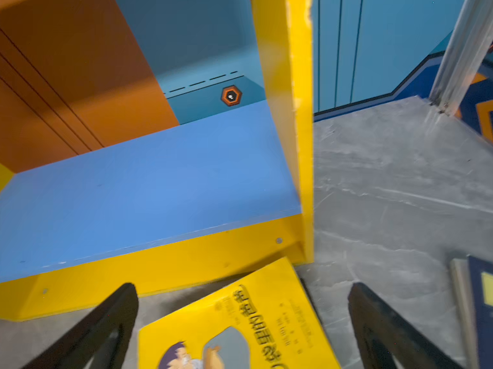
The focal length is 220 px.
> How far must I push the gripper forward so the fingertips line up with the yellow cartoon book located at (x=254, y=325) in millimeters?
88 mm along the approach axis.
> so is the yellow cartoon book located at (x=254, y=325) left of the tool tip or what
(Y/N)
N
